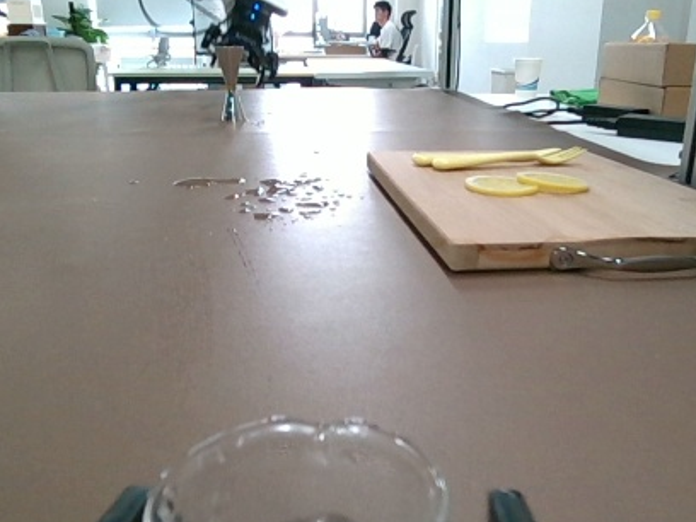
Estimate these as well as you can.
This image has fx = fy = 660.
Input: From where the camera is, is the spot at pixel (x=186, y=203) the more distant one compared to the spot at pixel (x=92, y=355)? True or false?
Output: true
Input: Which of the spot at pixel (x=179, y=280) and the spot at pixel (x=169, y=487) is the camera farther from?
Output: the spot at pixel (x=179, y=280)
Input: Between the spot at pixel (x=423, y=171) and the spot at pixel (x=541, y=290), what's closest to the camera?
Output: the spot at pixel (x=541, y=290)
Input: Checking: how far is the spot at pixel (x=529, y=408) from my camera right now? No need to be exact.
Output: 24cm
